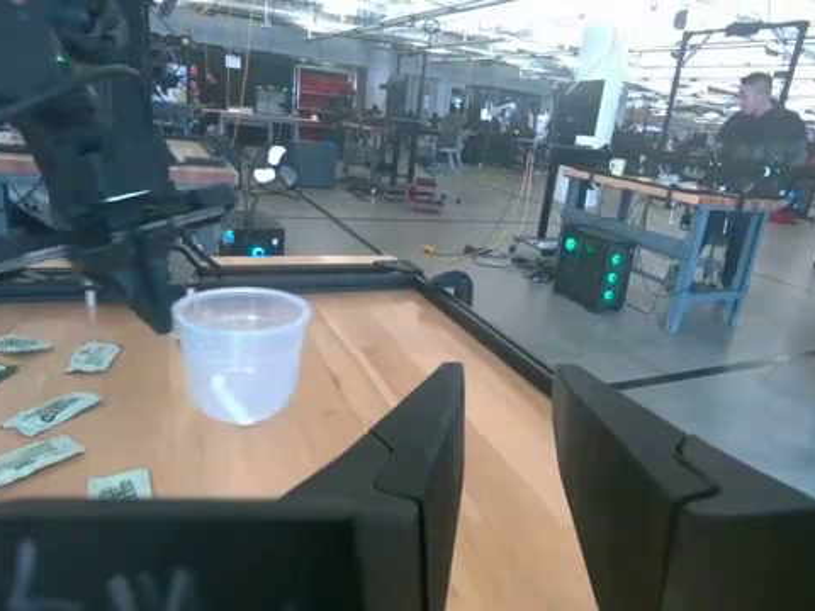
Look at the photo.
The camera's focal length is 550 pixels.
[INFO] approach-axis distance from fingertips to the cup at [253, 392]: 10.9 in
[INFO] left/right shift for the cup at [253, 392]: left by 6.4 in
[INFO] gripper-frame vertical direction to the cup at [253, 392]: down
